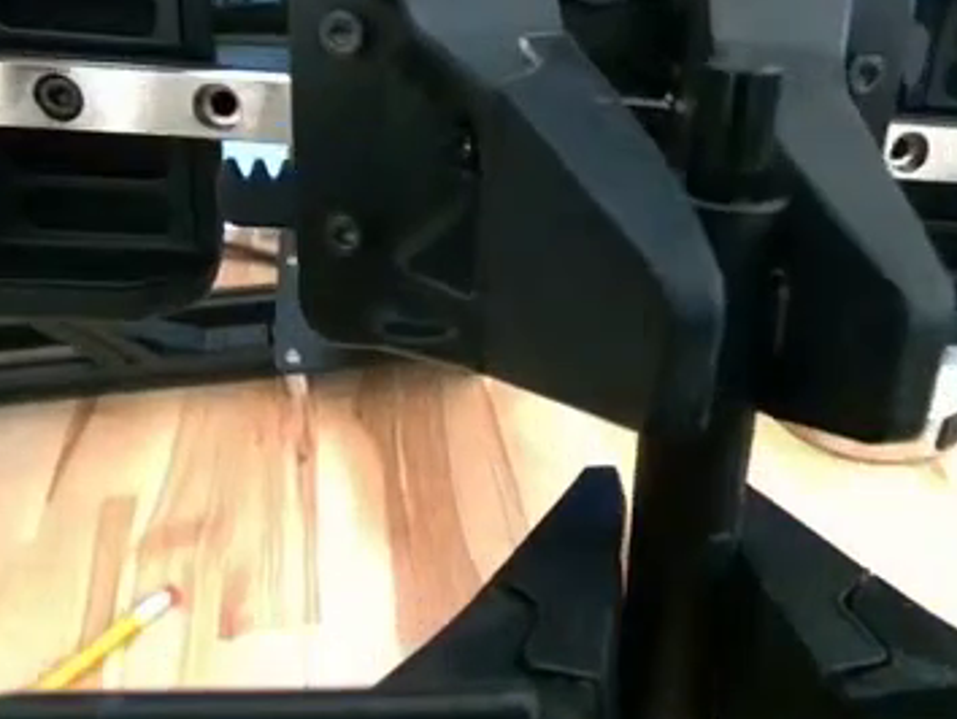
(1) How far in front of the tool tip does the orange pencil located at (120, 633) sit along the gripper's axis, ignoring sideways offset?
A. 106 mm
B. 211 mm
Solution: B
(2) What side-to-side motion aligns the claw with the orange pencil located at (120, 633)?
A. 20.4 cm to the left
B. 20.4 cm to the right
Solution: A
